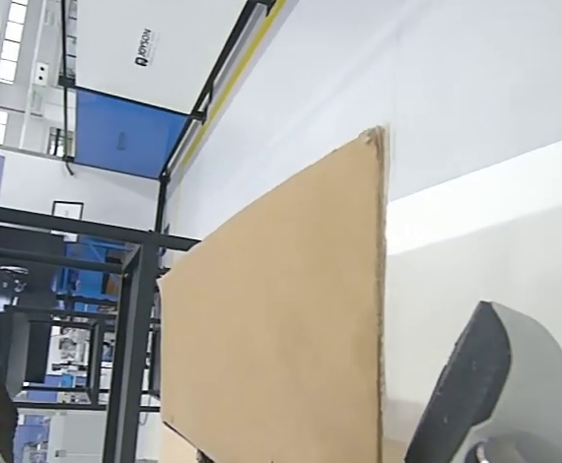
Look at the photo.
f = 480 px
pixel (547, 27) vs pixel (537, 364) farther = pixel (547, 27)
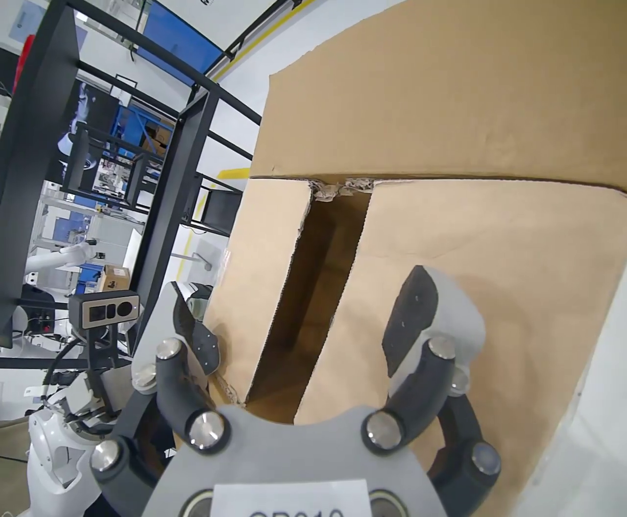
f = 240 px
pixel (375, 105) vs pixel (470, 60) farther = pixel (375, 105)
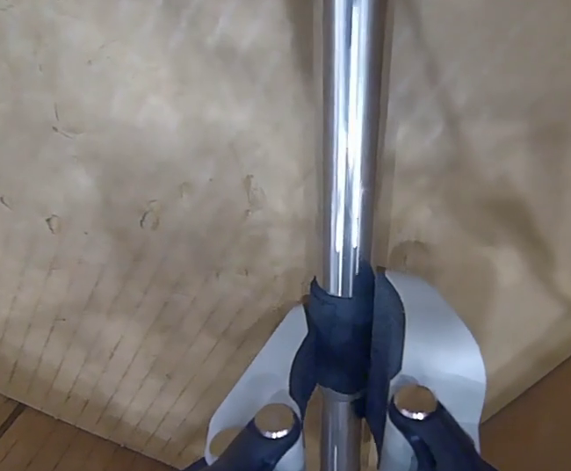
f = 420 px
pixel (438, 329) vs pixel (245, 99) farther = pixel (245, 99)
